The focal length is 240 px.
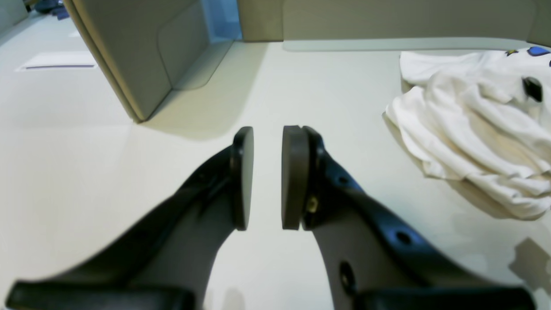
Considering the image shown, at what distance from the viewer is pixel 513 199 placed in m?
0.222

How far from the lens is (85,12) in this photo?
10.88 inches

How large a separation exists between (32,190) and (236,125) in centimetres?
27.6

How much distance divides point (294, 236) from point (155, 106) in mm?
333

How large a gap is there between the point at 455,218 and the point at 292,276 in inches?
6.88

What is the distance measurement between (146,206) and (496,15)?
0.771m

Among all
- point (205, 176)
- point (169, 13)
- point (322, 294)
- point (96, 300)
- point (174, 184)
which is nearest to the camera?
point (96, 300)

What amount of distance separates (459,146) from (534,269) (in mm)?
131

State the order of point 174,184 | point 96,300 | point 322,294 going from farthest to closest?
point 174,184
point 322,294
point 96,300

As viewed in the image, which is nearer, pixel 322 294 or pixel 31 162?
pixel 322 294

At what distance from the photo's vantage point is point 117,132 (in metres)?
0.384

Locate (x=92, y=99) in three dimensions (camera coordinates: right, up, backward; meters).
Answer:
(-0.353, 0.106, -0.465)

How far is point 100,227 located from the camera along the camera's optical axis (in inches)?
10.17

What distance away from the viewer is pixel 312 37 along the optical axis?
1.998 ft

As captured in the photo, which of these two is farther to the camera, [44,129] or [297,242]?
[44,129]

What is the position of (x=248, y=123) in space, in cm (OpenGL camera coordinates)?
(-4.2, 4.9, -37.7)

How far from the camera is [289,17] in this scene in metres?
0.583

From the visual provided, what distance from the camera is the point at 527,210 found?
8.75 inches

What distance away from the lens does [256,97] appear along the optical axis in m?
0.433

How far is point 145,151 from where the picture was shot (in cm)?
34.6

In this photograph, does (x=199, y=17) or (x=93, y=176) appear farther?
(x=199, y=17)

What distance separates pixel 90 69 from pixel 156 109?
295mm

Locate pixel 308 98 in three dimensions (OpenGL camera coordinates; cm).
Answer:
(5.7, 9.9, -41.9)
